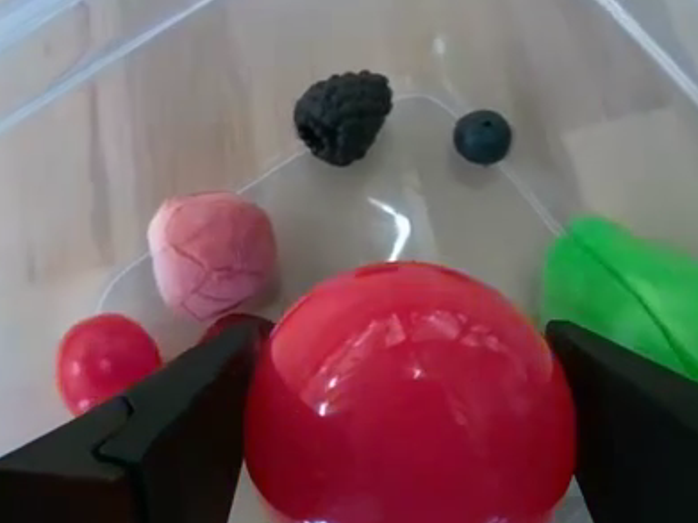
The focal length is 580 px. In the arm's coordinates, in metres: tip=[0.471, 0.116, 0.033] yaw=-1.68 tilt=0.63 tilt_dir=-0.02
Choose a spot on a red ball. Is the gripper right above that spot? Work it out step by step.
Red ball: at (407, 416)
Where the gripper would land: (413, 353)
Error right in the picture ≈ -0.002 m
Error up in the picture ≈ -0.012 m
Picture right, in the arm's axes = (cos(yaw), sin(yaw)) = (cos(-1.68), sin(-1.68)) = (-0.109, -0.994)
Picture up, in the arm's axes = (-sin(yaw), cos(yaw)) = (0.994, -0.109)
Move = error right × picture right + error up × picture up = -0.002 × (-0.109, -0.994) + (-0.012) × (0.994, -0.109) = (-0.012, 0.003) m
New position = tip + move = (0.471, 0.116) + (-0.012, 0.003) = (0.459, 0.119) m
Distance to move = √((-0.012)² + 0.003²) = 0.012 m
Lined up (within 0.02 m)? 0.012 < 0.02, so yes
